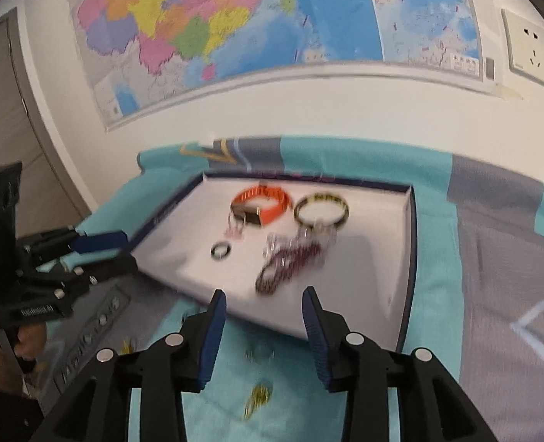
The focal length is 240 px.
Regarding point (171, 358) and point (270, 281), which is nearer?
point (171, 358)

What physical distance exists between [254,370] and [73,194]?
4.929 feet

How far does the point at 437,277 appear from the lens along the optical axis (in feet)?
0.55

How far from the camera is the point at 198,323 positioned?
0.09 metres

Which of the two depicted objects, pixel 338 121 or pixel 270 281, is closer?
pixel 270 281

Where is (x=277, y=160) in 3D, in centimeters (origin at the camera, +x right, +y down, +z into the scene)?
(0.9, -9.7, 37.3)

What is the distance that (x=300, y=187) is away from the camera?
28.9 centimetres

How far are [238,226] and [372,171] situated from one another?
195mm

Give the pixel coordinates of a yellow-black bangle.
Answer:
(320, 210)

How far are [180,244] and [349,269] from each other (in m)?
0.20

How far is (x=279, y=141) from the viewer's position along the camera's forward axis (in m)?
0.36

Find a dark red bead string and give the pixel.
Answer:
(284, 268)

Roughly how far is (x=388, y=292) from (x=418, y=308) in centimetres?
3.0

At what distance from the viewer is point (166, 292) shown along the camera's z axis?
0.731 feet

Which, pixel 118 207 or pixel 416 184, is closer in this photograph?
pixel 416 184

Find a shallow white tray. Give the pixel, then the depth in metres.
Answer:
(368, 264), 0.198 metres

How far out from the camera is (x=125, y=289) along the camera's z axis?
0.23m

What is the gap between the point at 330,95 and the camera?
287mm

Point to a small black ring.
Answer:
(220,250)

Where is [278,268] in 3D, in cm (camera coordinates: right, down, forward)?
(0.6, 4.2, 20.7)

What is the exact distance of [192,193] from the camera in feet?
1.12

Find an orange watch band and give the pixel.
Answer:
(262, 206)
